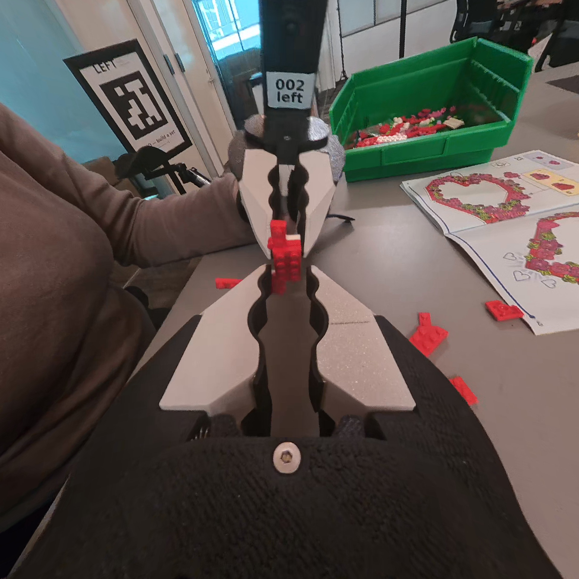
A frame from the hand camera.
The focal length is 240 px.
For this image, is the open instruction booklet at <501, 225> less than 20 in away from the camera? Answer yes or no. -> Yes.
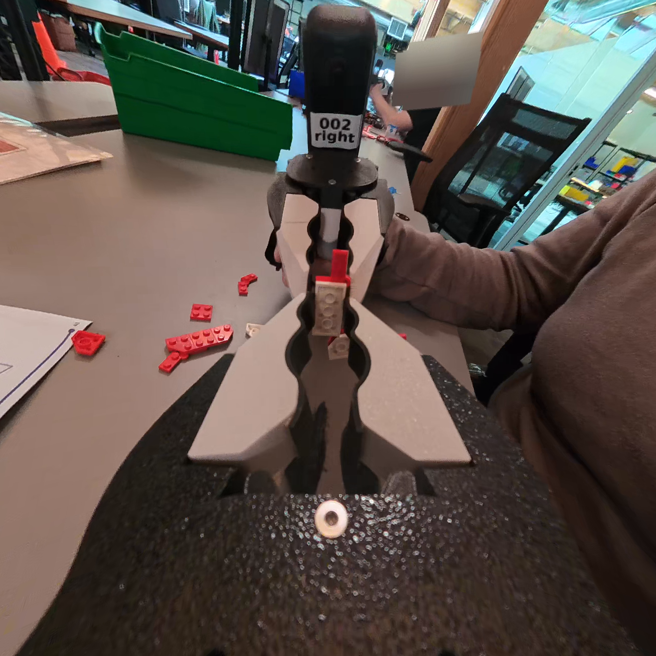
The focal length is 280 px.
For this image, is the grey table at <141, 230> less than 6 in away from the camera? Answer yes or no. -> No.
